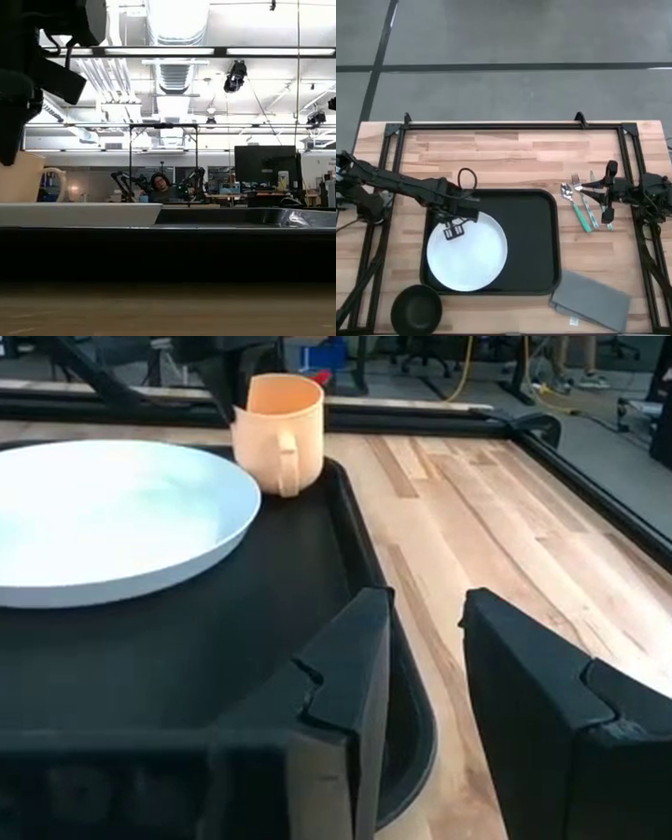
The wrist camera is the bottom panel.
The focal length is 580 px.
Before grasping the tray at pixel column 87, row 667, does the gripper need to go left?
Yep.
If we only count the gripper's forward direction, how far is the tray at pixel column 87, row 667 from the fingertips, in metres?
0.170 metres.
